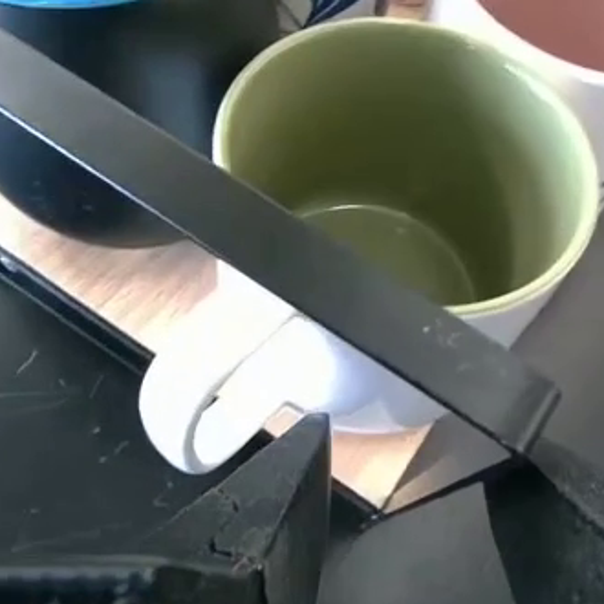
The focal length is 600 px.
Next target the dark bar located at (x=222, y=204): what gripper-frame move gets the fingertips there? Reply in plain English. 2.9 cm left, 4.4 cm up and 0.8 cm back to reach the dark bar located at (x=222, y=204).
